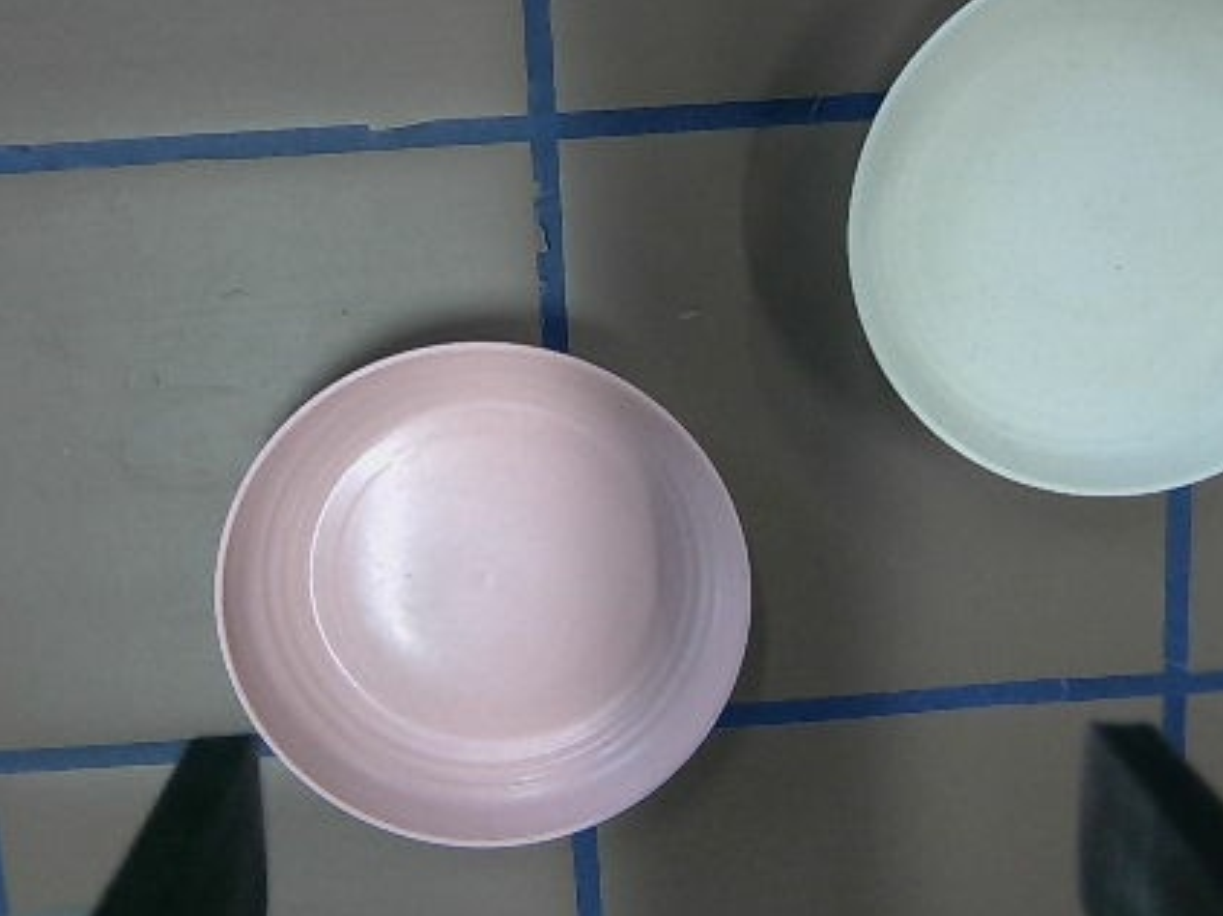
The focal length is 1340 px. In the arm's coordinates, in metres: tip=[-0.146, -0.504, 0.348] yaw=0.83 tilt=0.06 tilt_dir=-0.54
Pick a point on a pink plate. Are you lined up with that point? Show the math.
Pink plate: pixel (479, 589)
Going straight down, the gripper lands at: (580, 275)
Offset right in the image: about -0.042 m
Offset up in the image: about -0.125 m
Image right, in the arm's axes = (cos(yaw), sin(yaw)) = (cos(0.83), sin(0.83)) = (0.675, 0.738)
Image up, in the arm's axes = (-sin(yaw), cos(yaw)) = (-0.738, 0.675)
Move = offset right * image right + offset up * image up = -0.042 * (0.675, 0.738) + (-0.125) * (-0.738, 0.675) = (0.064, -0.115) m
Target = tip + move = (-0.146, -0.504) + (0.064, -0.115) = (-0.082, -0.619) m
Distance to move = sqrt(0.064^2 + (-0.115)^2) = 0.132 m
Lined up (within 0.02 m)? 0.132 >= 0.02, so no
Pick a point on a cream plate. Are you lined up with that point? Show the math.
Cream plate: pixel (1123, 215)
Going straight down, the gripper lands at: (580, 275)
Offset right in the image: about 0.205 m
Offset up in the image: about 0.021 m
Image right, in the arm's axes = (cos(yaw), sin(yaw)) = (cos(0.83), sin(0.83)) = (0.675, 0.738)
Image up, in the arm's axes = (-sin(yaw), cos(yaw)) = (-0.738, 0.675)
Move = offset right * image right + offset up * image up = 0.205 * (0.675, 0.738) + 0.021 * (-0.738, 0.675) = (0.123, 0.165) m
Target = tip + move = (-0.146, -0.504) + (0.123, 0.165) = (-0.023, -0.339) m
Distance to move = sqrt(0.123^2 + 0.165^2) = 0.206 m
Lined up (within 0.02 m)? 0.206 >= 0.02, so no
